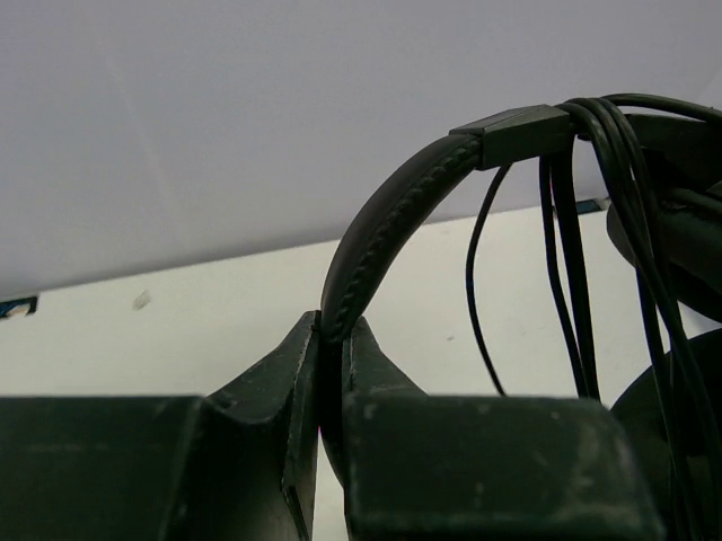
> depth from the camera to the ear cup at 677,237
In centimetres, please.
The ear cup at 677,237 sits about 13.4 cm away.
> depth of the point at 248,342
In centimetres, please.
The point at 248,342 sits about 64.1 cm away.
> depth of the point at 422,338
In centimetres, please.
The point at 422,338 sits about 65.3 cm away.
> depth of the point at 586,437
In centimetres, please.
The point at 586,437 sits about 3.1 cm away.
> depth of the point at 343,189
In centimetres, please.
The point at 343,189 sits about 67.7 cm away.
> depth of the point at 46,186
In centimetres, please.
The point at 46,186 sits about 54.5 cm away.
